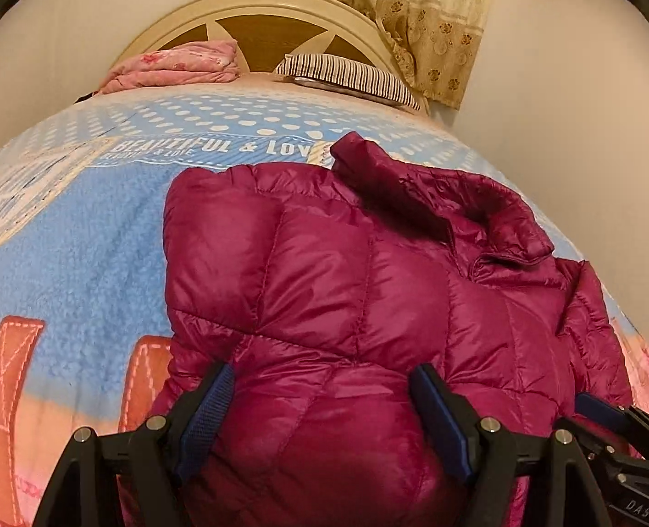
Need depth of the spot at x=143, y=172 from the camera.
=> 23.7 cm
Need depth of the spot at x=210, y=172 from the camera.
=> 16.7 cm
Need depth of the spot at x=134, y=114 from the camera.
=> 42.4 cm
Need depth of the spot at x=118, y=201 from the camera.
=> 19.3 cm
Need depth of the spot at x=402, y=367 from the camera.
=> 11.0 cm
